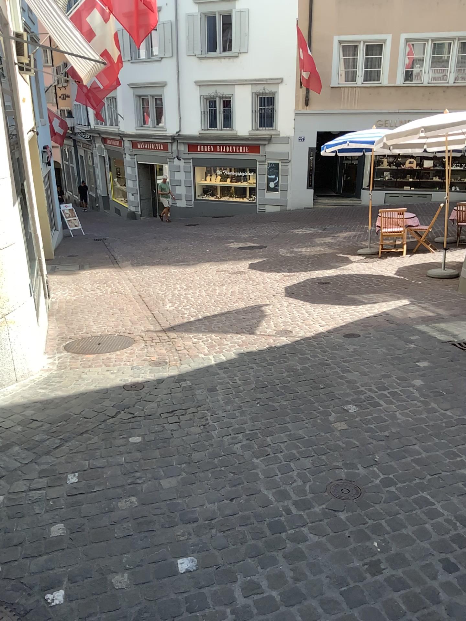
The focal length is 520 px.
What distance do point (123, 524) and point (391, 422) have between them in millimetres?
1794

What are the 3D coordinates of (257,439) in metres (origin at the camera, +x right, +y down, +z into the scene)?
(0.15, 0.82, 3.25)

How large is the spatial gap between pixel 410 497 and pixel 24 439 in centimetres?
235

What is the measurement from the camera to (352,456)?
2988 mm

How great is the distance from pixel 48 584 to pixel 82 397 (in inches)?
73.2

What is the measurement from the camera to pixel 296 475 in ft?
9.29

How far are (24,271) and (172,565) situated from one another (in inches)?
113

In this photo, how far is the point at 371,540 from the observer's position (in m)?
2.29

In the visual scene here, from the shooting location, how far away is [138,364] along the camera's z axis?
4.64 meters

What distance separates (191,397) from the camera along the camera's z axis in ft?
12.8

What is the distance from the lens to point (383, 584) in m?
2.06

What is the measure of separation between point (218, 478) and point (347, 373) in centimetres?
174

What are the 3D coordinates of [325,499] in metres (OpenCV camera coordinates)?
(0.46, 0.96, 2.61)

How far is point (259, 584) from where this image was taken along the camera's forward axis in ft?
6.90

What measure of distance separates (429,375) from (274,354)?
1350 mm

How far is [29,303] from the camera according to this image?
435cm

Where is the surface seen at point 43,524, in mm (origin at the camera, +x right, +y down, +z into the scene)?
(-936, 1060, 2545)

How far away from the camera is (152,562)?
88.8 inches
